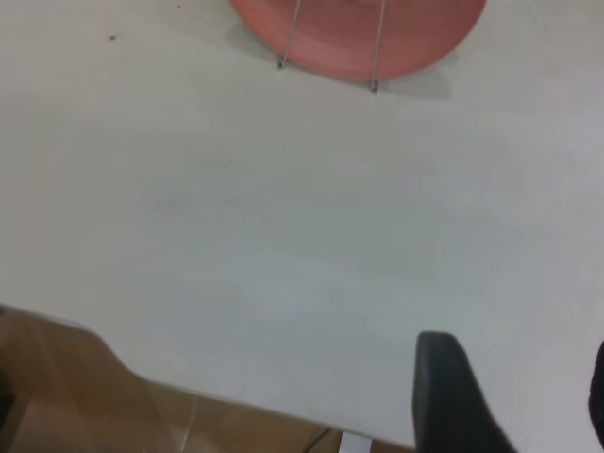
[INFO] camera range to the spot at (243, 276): 42.6 centimetres
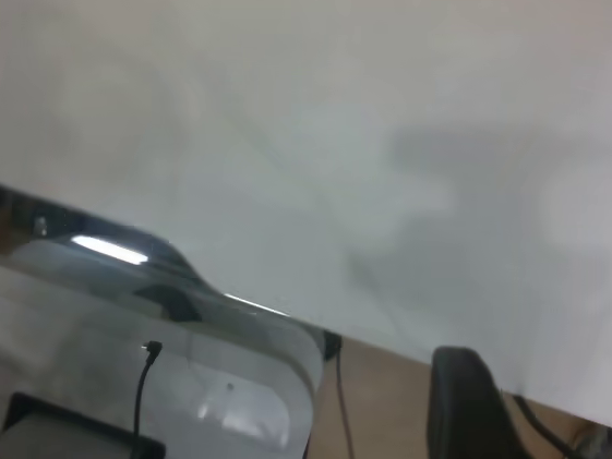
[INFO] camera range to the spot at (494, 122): 42.1 centimetres
